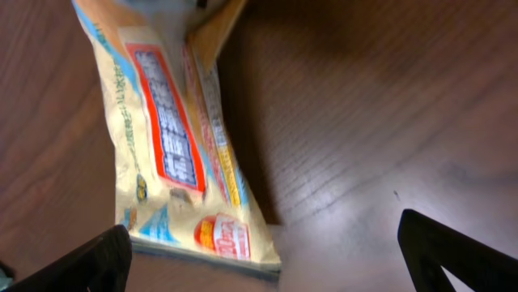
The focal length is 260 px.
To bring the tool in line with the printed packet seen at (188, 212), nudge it left.
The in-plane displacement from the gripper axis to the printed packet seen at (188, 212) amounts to 0.04 meters left and 0.03 meters down.
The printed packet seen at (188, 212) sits 0.16 meters from the camera.
